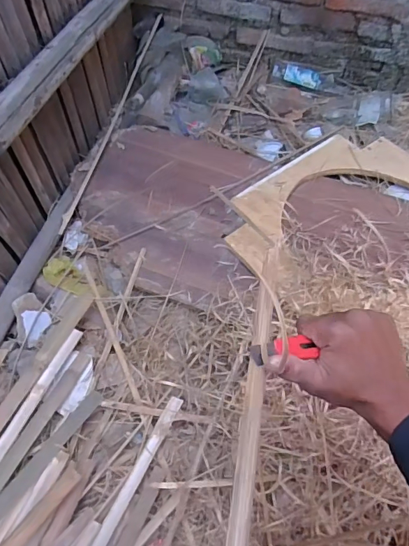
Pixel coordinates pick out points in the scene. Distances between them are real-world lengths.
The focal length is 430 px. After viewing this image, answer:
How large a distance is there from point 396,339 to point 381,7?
0.995 m

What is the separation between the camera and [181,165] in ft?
3.314

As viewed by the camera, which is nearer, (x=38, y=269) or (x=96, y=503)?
(x=96, y=503)

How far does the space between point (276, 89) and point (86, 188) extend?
0.601 m

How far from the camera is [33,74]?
2.457ft

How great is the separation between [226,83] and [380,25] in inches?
16.05

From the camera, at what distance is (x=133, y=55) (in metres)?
1.201

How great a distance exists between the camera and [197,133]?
1.100 meters

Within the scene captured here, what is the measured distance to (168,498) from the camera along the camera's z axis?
26.76 inches

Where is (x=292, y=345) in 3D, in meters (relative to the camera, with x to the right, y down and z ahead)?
(0.075, 0.062, 0.365)

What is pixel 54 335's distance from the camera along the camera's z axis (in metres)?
0.781

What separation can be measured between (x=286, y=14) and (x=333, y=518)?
1.147 metres

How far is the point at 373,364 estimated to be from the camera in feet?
1.162

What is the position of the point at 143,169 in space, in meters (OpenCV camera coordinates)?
(-0.143, -0.243, 1.007)

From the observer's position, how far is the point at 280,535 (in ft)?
2.145

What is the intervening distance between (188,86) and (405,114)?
1.896 ft

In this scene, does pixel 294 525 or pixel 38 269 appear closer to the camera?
pixel 294 525

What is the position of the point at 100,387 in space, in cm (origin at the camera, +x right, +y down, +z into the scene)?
(-18.5, 20.4, 76.8)

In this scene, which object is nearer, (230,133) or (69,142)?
(69,142)

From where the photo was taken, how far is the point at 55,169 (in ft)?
3.161

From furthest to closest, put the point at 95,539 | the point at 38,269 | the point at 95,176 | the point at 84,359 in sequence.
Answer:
1. the point at 95,176
2. the point at 38,269
3. the point at 84,359
4. the point at 95,539

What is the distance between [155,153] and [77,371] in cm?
54.6

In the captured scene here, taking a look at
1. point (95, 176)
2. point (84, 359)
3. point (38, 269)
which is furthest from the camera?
point (95, 176)
